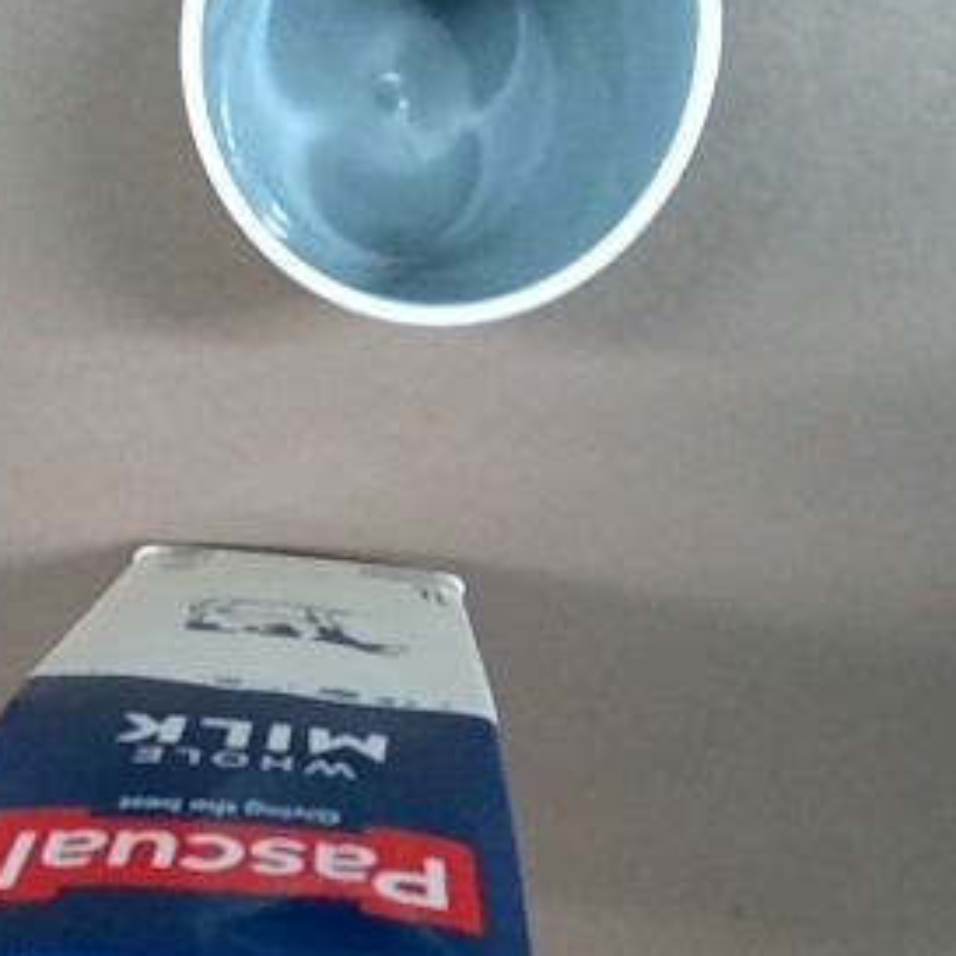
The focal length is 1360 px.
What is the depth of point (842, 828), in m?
0.350
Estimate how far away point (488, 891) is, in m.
0.149
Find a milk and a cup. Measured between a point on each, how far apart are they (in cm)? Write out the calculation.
Milk: pixel (218, 842), depth ≈ 15.2 cm
Cup: pixel (449, 54), depth ≈ 28.9 cm
Offset in the image plane ≈ 15.4 cm
Depth offset = 28.9 − 15.2 = 13.7 cm
Distance = √(offset in the image plane² + depth offset²) = √(15.4² + 13.7²) = 20.6 cm
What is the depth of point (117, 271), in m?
0.304
